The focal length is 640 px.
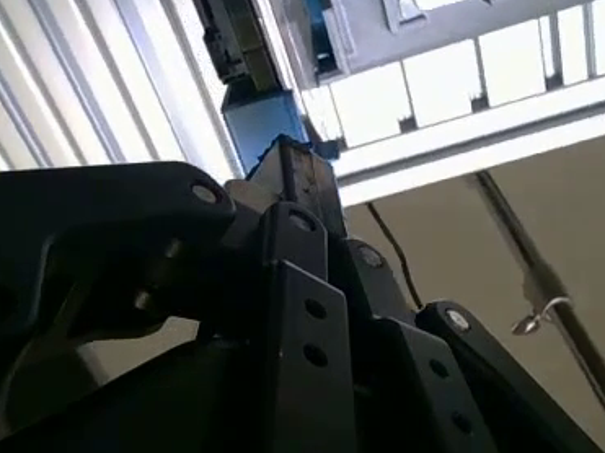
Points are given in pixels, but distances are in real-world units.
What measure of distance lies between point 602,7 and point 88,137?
274mm

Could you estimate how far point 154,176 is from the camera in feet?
0.335

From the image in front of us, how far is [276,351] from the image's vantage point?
0.078m

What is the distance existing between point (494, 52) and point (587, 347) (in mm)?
268

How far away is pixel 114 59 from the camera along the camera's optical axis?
1.062 ft

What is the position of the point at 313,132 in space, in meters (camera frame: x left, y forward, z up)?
(-0.003, 0.181, 0.026)

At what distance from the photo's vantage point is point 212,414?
0.074 m

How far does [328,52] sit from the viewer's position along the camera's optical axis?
0.296 m

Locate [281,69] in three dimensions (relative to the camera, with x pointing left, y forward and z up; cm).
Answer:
(0.6, 17.2, 4.3)

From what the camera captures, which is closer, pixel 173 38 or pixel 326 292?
pixel 326 292

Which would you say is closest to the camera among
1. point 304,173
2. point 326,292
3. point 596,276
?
point 326,292

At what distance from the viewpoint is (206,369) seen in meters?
0.080

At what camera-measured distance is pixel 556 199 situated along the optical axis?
4.309ft

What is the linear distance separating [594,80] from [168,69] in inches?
8.80

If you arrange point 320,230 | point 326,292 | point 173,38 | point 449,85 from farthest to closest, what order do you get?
1. point 449,85
2. point 173,38
3. point 320,230
4. point 326,292

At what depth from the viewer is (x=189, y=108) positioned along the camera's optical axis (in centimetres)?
34.1

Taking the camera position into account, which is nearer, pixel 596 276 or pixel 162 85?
pixel 162 85

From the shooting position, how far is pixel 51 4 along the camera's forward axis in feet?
1.004

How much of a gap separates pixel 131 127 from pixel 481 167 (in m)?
0.196

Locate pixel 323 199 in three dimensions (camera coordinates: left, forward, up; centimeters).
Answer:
(-0.4, 13.6, 0.6)

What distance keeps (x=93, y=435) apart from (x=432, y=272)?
140.8 centimetres

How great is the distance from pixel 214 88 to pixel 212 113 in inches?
0.57

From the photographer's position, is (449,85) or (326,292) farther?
(449,85)
